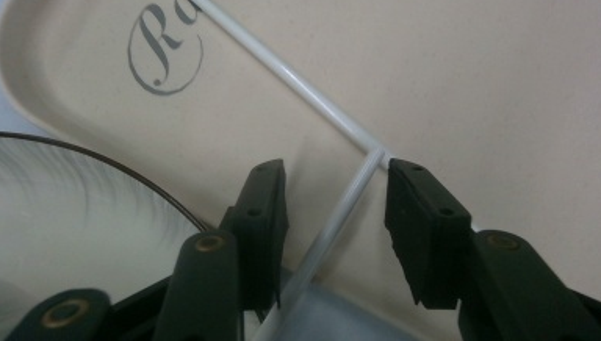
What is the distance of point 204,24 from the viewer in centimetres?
13.1

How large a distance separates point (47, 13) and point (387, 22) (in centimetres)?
13.2

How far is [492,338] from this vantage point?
0.060m

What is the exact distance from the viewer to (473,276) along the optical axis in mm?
65

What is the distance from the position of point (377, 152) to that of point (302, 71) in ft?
0.139

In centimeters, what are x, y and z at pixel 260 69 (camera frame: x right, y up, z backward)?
(-1.5, 3.9, -13.0)

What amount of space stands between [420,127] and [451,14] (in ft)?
0.158

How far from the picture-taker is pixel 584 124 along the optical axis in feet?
0.427

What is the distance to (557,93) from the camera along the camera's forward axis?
131 millimetres

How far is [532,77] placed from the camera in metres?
0.132

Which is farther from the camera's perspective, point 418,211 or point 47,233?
point 47,233

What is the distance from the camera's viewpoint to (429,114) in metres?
0.130

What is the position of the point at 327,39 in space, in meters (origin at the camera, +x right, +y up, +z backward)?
(0.011, 0.051, -0.132)

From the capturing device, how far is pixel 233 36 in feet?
0.430

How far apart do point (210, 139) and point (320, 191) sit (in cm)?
4.5

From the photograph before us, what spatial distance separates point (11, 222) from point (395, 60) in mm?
150

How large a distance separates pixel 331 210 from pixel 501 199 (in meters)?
0.065

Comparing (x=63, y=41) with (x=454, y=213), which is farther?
(x=63, y=41)

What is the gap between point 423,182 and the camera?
8.5 cm

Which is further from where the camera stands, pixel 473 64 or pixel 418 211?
pixel 473 64

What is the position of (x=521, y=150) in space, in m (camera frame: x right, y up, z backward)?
(0.085, 0.008, -0.129)
